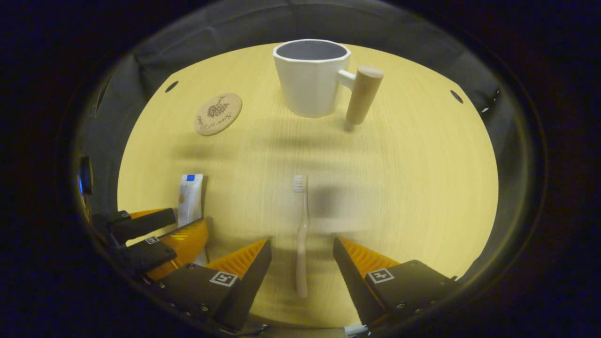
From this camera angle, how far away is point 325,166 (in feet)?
0.580

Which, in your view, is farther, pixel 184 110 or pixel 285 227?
pixel 184 110

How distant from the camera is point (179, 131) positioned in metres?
0.207

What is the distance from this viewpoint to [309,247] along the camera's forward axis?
0.156m

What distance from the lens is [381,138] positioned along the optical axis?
0.179m

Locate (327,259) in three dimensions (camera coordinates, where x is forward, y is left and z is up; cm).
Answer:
(15.1, -3.1, -11.8)

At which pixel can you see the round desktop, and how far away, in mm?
(413, 188), 160 mm

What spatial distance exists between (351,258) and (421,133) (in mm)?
226

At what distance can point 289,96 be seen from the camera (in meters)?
0.162

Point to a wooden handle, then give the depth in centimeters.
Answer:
(362,94), 10.9 centimeters

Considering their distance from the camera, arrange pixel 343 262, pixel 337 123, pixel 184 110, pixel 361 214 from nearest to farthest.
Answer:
pixel 343 262 → pixel 361 214 → pixel 337 123 → pixel 184 110

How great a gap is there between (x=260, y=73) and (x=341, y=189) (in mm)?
273

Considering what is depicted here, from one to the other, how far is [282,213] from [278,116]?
0.482ft

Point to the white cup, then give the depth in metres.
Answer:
[311,77], 0.119 metres

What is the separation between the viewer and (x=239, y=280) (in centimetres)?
6.4

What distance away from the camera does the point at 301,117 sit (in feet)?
0.639

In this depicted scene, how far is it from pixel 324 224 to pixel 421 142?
198 millimetres

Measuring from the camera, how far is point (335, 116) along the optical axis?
19.2 cm

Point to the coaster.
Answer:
(218, 113)

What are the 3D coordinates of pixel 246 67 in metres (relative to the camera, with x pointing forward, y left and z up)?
(0.231, 0.117, 0.255)

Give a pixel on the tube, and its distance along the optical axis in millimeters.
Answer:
(190, 197), 150 millimeters

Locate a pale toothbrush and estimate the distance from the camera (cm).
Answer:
(302, 234), 15.9 cm

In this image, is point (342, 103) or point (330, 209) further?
point (342, 103)
